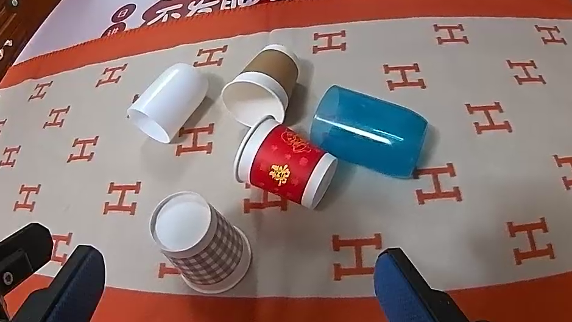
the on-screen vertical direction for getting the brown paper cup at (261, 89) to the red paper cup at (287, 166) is down
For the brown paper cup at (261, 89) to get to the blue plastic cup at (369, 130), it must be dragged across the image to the right.
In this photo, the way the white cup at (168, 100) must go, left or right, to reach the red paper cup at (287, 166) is right.
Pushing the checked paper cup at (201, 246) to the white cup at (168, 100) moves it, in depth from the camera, farther
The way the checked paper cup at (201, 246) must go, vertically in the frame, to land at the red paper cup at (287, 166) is up.
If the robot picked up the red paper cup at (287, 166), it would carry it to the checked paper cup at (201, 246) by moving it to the left in the frame.
